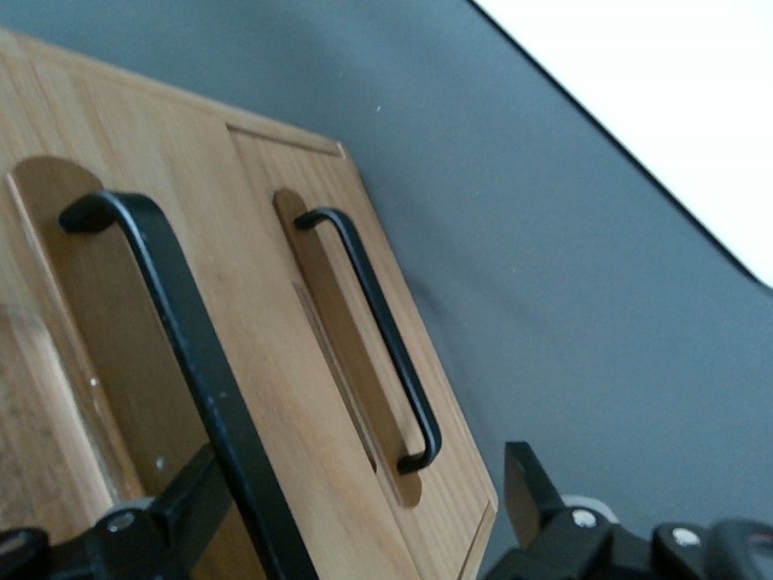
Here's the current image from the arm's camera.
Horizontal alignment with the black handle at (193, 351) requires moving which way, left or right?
Left.

